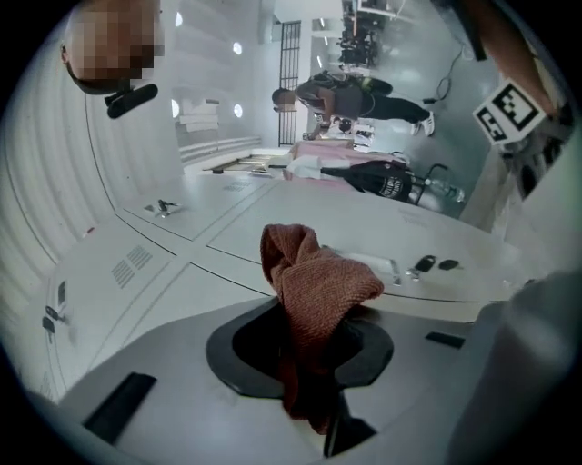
Q: Where along the depth axis is the cloth at (313,282), counting from the camera? Reply in plain English. (Use "skip" if it's out of view.)
A: Roughly 8.3 cm.
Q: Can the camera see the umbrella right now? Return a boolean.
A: False
Q: Length of the straight line joining the surface at (397,272) and the surface at (245,118)? Reply in plain English.
A: I'd say 575.1 cm.
